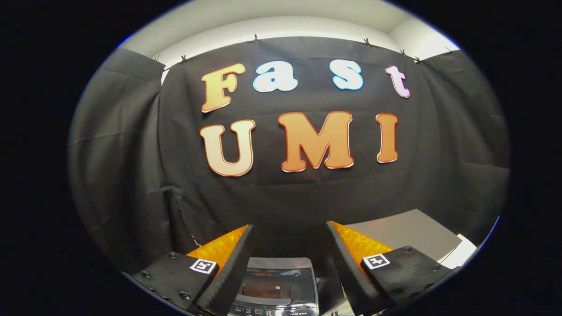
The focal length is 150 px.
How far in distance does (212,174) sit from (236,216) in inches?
12.95

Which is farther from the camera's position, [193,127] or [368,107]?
[193,127]

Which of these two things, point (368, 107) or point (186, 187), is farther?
point (186, 187)

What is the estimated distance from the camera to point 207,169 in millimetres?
826

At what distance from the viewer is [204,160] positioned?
0.821 metres

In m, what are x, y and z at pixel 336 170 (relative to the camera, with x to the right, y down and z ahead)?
(0.288, 0.075, 0.752)

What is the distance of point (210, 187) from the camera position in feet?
2.748

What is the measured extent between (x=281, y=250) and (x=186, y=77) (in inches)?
61.99

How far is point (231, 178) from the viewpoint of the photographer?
0.814 meters

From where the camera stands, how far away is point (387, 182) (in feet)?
2.395

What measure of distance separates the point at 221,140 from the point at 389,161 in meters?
0.976

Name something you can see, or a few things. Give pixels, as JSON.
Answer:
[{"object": "control panel", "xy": [270, 312]}, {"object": "small grey washing machine", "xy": [276, 290]}]

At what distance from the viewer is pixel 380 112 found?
69.1cm

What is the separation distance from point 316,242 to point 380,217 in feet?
1.531

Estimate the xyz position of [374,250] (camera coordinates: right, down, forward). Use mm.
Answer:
(66, 76, 70)

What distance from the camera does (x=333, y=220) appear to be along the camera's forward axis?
2.580ft

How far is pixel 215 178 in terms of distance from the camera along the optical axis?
827 millimetres
